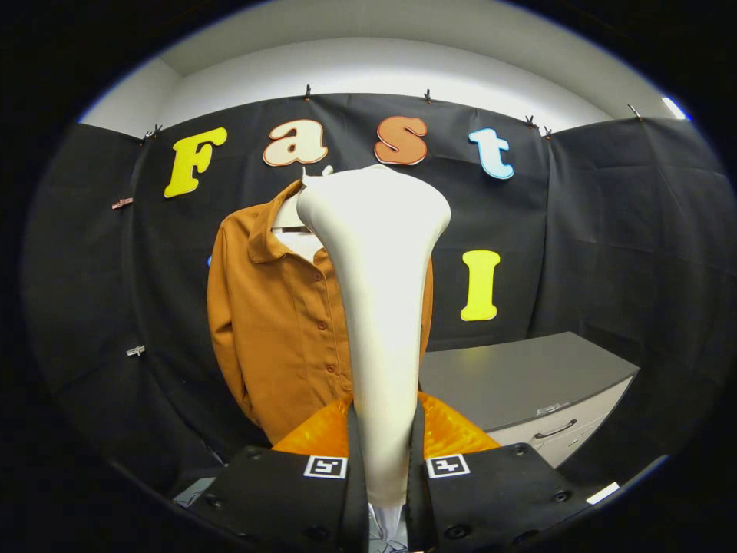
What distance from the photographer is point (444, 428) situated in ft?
0.289

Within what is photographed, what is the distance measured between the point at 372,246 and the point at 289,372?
421 mm

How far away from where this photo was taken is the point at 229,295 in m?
0.420

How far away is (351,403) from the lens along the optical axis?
0.382 ft

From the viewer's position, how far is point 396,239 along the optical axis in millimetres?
109

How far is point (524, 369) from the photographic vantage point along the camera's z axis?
1.424ft

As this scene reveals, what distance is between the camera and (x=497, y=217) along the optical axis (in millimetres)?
883

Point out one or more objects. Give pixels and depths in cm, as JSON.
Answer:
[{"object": "grey cabinet", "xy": [528, 380], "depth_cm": 39.0}, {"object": "white garment steamer", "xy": [379, 307], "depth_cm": 10.6}, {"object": "orange-brown buttoned shirt", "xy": [279, 316], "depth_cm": 42.8}]

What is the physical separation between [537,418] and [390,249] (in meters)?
0.433

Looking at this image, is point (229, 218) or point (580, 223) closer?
point (229, 218)

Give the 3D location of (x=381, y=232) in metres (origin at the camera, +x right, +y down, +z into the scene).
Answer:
(0.006, -0.022, 0.109)

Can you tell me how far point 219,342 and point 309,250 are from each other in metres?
0.271

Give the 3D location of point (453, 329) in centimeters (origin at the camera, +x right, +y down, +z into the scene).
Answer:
(33.5, 24.2, 93.6)

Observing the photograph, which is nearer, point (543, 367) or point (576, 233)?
point (543, 367)

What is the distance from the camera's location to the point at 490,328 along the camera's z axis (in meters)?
0.954

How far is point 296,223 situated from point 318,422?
405 millimetres

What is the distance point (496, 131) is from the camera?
2.699ft

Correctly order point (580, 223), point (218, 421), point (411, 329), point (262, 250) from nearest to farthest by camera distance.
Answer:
point (411, 329) < point (262, 250) < point (580, 223) < point (218, 421)
